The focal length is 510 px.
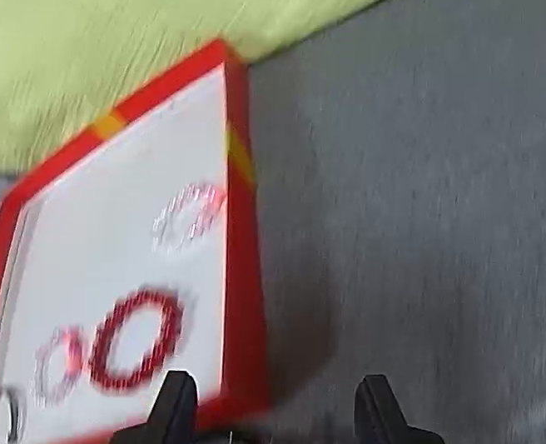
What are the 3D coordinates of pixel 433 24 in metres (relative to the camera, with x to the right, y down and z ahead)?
(0.096, -0.120, 0.282)

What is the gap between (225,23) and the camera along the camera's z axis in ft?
1.162

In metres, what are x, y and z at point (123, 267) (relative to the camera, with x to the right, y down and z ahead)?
(-0.092, 0.028, 0.305)

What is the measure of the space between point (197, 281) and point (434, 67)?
17.0cm

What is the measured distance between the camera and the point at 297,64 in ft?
1.107

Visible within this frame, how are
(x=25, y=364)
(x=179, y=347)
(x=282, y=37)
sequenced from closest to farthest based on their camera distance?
(x=179, y=347), (x=25, y=364), (x=282, y=37)

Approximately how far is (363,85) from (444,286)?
0.465 ft

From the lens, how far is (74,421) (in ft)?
0.847

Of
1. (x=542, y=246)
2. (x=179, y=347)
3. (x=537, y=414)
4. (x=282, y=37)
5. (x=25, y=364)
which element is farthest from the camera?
(x=282, y=37)

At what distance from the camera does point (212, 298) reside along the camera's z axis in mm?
247

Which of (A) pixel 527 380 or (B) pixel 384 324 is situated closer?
(A) pixel 527 380

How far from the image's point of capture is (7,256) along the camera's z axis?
1.363 feet

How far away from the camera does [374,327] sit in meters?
0.194

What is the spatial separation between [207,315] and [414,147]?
127mm

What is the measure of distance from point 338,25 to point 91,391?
285mm

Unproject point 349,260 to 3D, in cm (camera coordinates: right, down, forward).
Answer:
(3.3, 1.6, 22.0)

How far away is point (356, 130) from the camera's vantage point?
0.869 ft

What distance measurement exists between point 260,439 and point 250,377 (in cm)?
2.6

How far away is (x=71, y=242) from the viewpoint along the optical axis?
36.6cm

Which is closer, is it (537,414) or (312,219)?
(537,414)

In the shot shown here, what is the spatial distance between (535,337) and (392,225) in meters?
0.082

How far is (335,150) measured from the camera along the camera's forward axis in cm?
26.5

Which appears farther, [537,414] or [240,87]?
[240,87]
